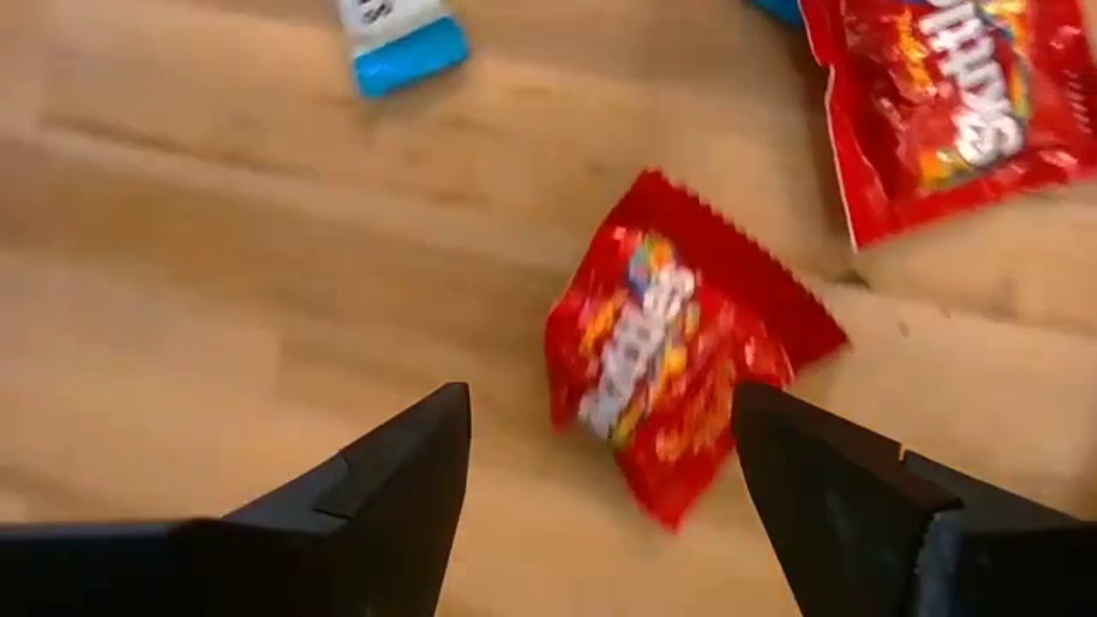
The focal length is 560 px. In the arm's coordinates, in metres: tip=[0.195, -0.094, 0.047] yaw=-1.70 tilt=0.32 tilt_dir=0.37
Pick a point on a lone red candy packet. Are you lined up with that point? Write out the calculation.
Lone red candy packet: pixel (681, 371)
Spot straight below the gripper: (623, 363)
Error right in the image ≈ 0.015 m
Error up in the image ≈ -0.002 m
Image right, in the arm's axes = (cos(yaw), sin(yaw)) = (cos(-1.70), sin(-1.70)) = (-0.129, -0.992)
Image up, in the arm's axes = (-sin(yaw), cos(yaw)) = (0.992, -0.129)
Move = error right × image right + error up × image up = 0.015 × (-0.129, -0.992) + (-0.002) × (0.992, -0.129) = (-0.004, -0.015) m
Target = tip + move = (0.195, -0.094) + (-0.004, -0.015) = (0.191, -0.109) m
Distance to move = √((-0.004)² + (-0.015)²) = 0.016 m
Lined up (within 0.02 m)? 0.016 < 0.02, so yes
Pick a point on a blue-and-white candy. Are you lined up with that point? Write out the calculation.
Blue-and-white candy: pixel (395, 41)
Spot straight below the gripper: (623, 363)
Error right in the image ≈ -0.068 m
Error up in the image ≈ 0.093 m
Image right, in the arm's axes = (cos(yaw), sin(yaw)) = (cos(-1.70), sin(-1.70)) = (-0.129, -0.992)
Image up, in the arm's axes = (-sin(yaw), cos(yaw)) = (0.992, -0.129)
Move = error right × image right + error up × image up = -0.068 × (-0.129, -0.992) + 0.093 × (0.992, -0.129) = (0.101, 0.055) m
Target = tip + move = (0.195, -0.094) + (0.101, 0.055) = (0.296, -0.039) m
Distance to move = √(0.101² + 0.055²) = 0.115 m
Lined up (within 0.02 m)? 0.115 ≥ 0.02, so no
